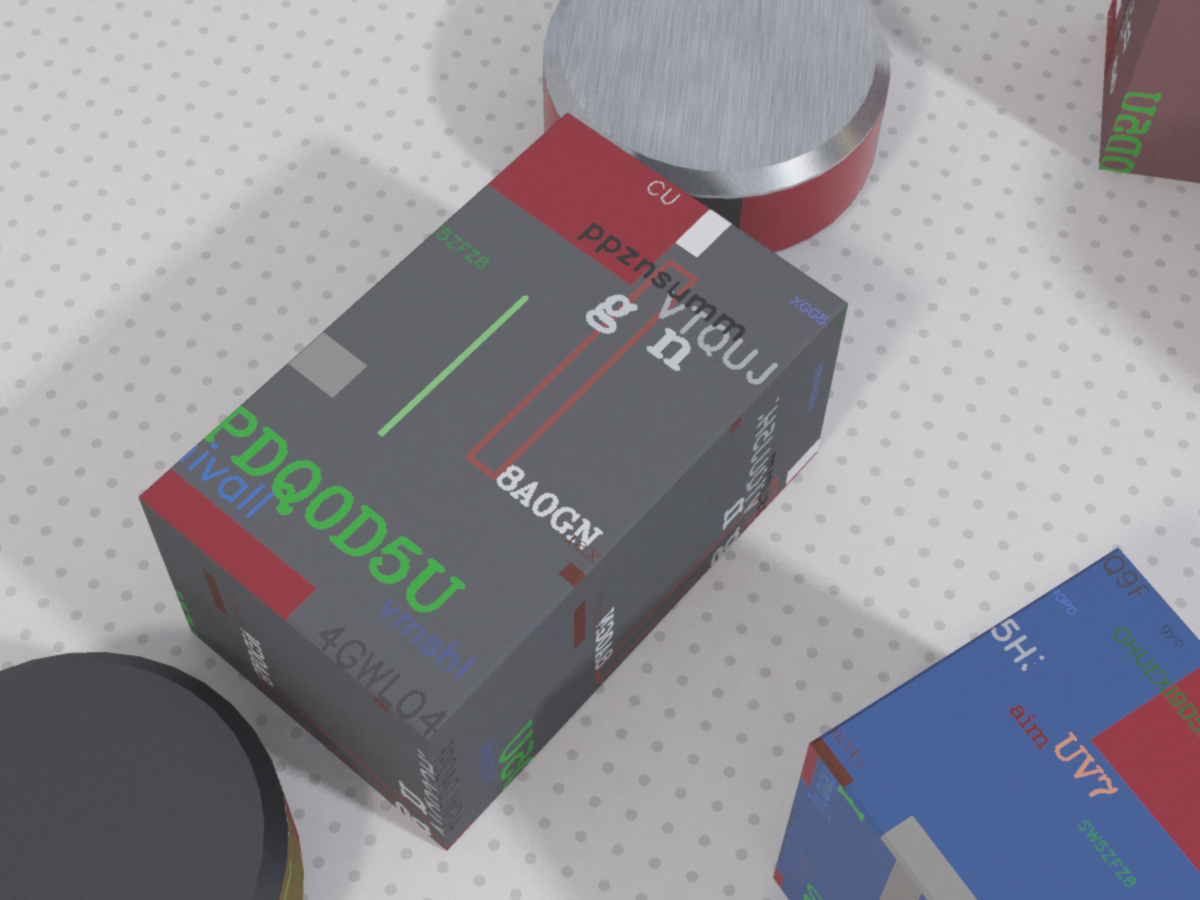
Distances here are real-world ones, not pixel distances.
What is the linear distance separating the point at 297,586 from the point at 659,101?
16.2 centimetres

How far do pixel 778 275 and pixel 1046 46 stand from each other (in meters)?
0.159

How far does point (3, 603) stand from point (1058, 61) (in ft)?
0.987

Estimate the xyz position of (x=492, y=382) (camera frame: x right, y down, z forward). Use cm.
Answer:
(-2.2, -1.4, 40.2)

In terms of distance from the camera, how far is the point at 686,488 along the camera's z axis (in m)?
0.400

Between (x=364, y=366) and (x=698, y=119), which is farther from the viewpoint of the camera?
(x=698, y=119)

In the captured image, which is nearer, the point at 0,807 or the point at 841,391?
the point at 0,807

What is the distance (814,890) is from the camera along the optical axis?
1.290ft

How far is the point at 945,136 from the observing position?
20.30 inches

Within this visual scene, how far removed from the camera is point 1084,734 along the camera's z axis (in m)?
0.351

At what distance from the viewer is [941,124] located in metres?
0.518

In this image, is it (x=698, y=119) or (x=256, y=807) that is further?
(x=698, y=119)

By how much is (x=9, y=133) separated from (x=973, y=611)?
0.890 ft

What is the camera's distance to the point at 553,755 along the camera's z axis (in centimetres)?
43.0

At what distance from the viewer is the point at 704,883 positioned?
41.6cm

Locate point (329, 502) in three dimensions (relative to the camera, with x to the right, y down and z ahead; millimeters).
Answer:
(-53, 10, 387)

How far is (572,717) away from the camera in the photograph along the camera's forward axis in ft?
1.424
